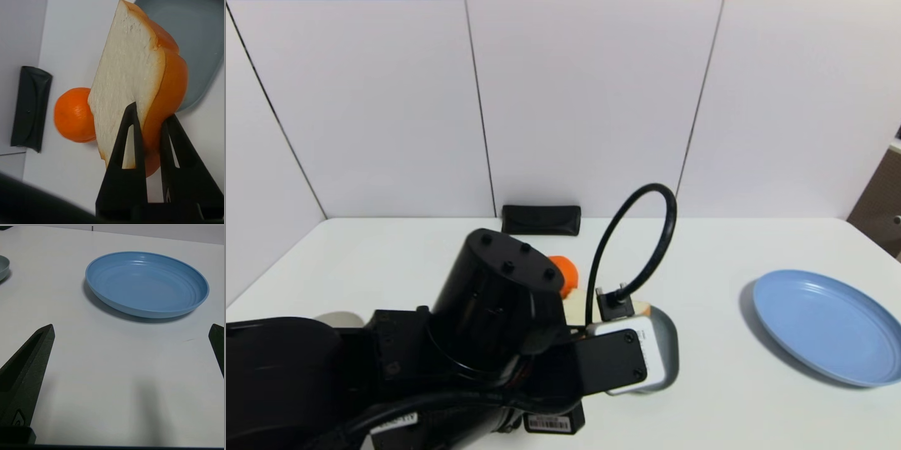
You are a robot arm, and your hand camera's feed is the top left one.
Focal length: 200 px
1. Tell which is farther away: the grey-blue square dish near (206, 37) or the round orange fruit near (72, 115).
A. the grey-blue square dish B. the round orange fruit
B.
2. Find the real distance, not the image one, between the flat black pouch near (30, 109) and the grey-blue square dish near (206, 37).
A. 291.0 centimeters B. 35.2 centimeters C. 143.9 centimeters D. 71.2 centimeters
B.
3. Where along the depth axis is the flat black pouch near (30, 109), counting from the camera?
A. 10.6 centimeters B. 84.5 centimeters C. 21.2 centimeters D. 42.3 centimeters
D.
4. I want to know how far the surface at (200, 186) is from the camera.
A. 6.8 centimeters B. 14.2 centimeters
A.
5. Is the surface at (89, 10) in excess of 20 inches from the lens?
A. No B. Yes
A.
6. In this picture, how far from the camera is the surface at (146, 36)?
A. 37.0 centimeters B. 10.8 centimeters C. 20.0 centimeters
B.
